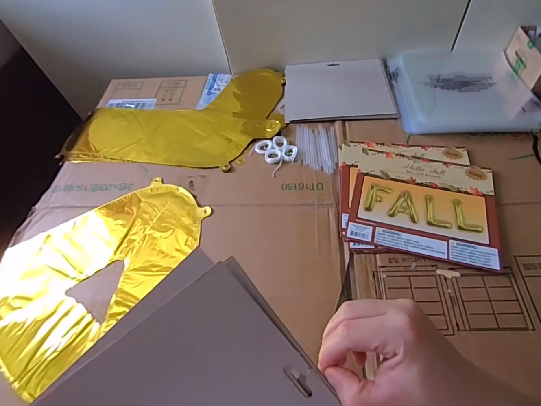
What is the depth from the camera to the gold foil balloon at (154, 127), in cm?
62.5
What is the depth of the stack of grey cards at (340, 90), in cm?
62.3
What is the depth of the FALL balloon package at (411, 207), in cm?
46.5
